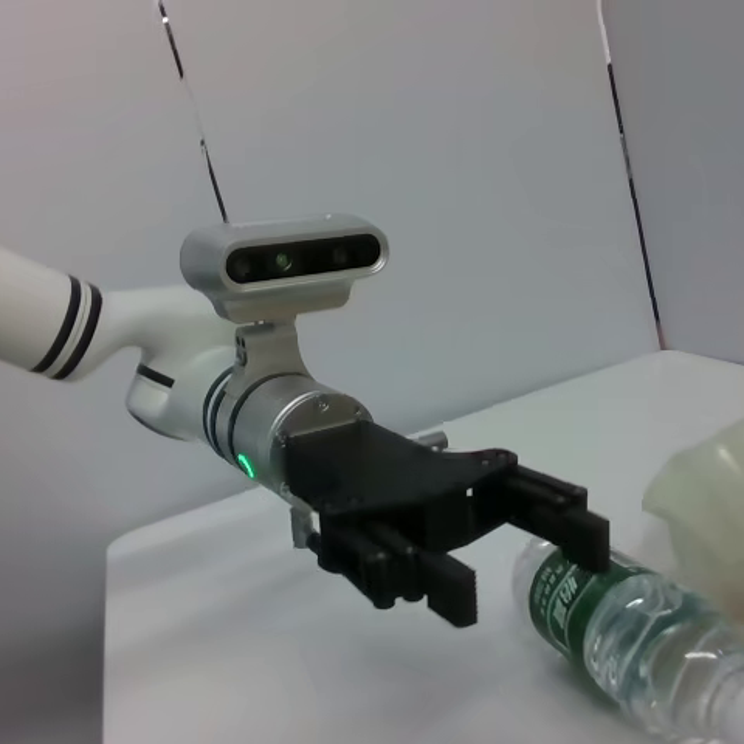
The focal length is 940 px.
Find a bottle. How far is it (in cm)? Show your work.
Location: (642, 636)
Edges: (617, 704), (709, 604)
Span in the image = √((709 − 617)² + (704 − 604)²) = 136 px
Actual span ≈ 5.9 cm
Depth = focal length × actual span / span in the image = 940 × 5.9 / 136 = 40.8 cm
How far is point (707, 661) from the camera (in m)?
0.384
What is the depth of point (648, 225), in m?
0.954
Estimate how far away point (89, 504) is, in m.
0.886
